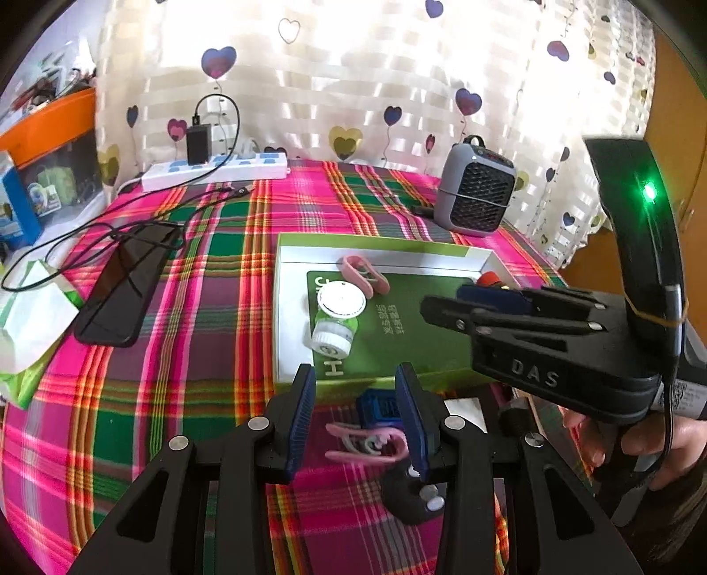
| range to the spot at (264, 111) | 38.7 cm |
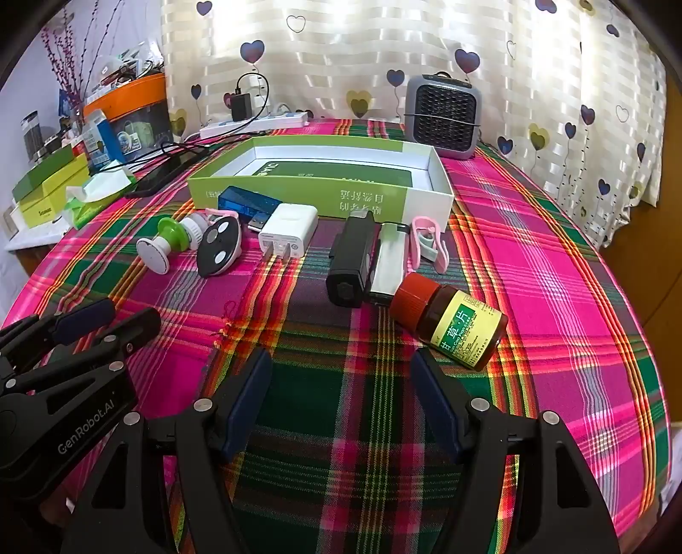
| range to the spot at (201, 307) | 14.6 cm |
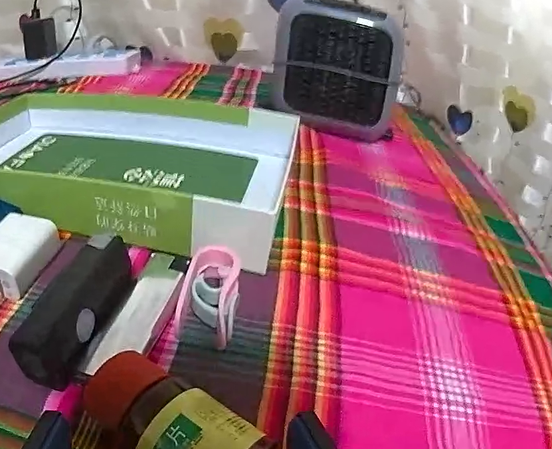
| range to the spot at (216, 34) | 58.5 cm |
